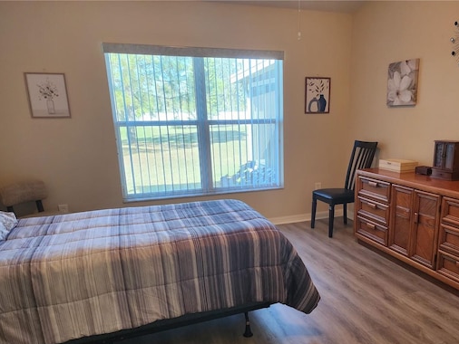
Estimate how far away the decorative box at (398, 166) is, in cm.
354.5
